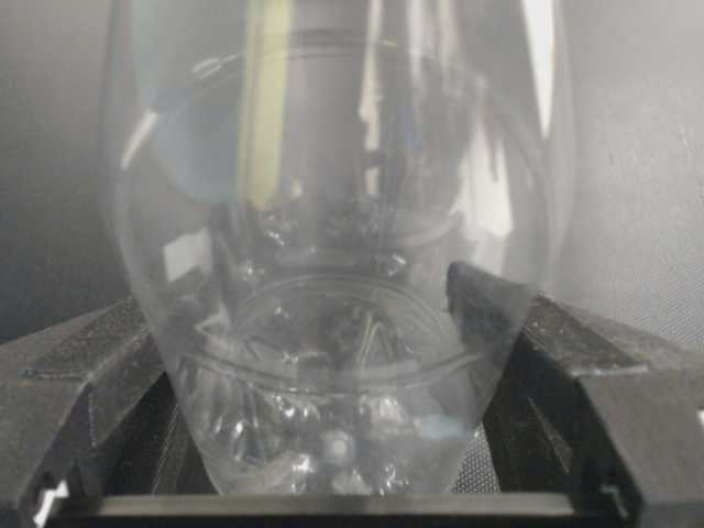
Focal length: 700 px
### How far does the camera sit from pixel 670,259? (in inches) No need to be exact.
7 inches

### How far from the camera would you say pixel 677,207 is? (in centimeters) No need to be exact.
17 centimeters

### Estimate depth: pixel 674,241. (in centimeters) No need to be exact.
17 centimeters

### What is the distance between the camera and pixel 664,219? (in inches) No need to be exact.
7 inches

